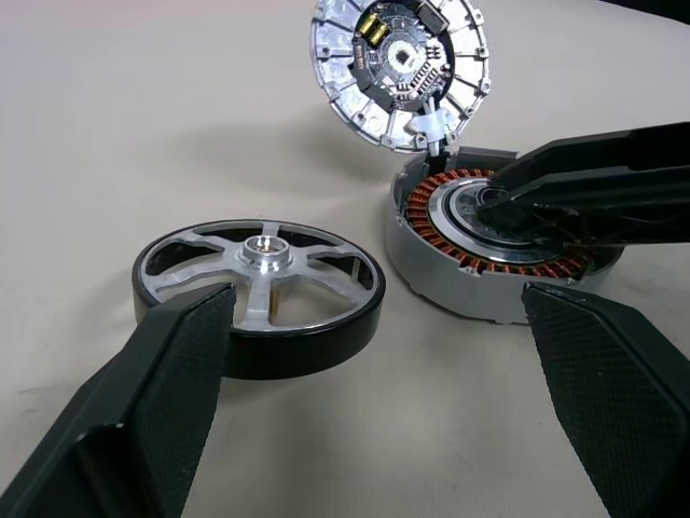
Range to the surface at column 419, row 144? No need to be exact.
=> about 0.20 meters
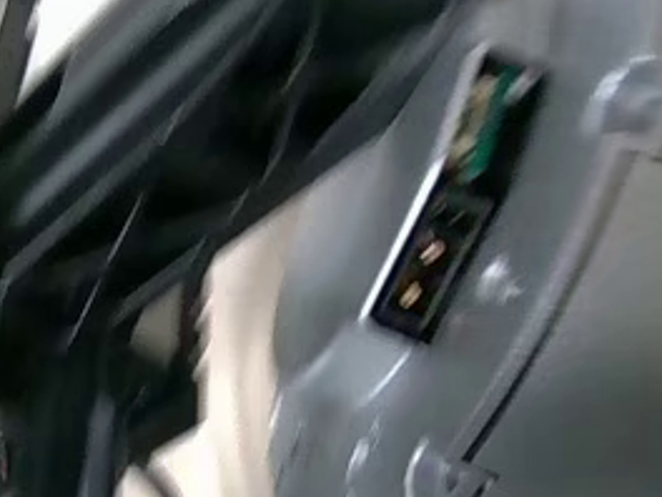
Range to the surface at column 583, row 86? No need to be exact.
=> about 0.08 meters
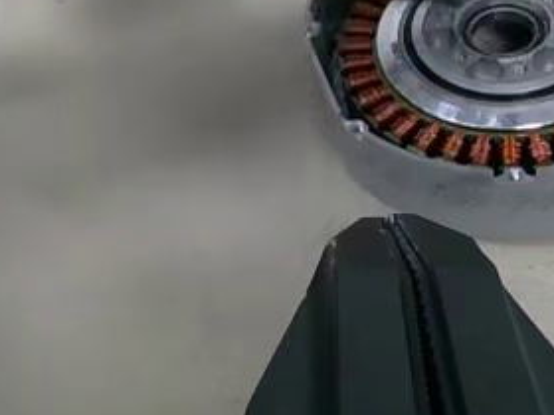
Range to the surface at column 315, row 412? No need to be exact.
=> about 0.07 meters
